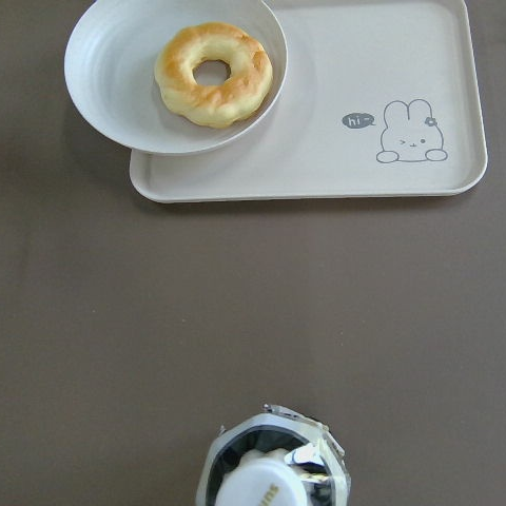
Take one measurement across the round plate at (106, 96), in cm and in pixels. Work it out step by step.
Real span ≈ 19.2 cm
Edge pixels: (65, 77), (284, 77)
Span in pixels = 284 − 65 = 219 px
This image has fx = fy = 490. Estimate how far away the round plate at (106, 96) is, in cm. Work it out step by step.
Distance from the camera = focal length × real span / span in pixels = 490 × 19.2 / 219 = 43.0 cm
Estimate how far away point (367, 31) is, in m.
0.467
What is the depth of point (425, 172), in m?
0.416
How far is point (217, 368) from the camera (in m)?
0.382
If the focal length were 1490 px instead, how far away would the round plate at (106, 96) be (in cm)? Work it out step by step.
Distance from the camera = focal length × real span / span in pixels = 1490 × 19.2 / 219 = 130.6 cm
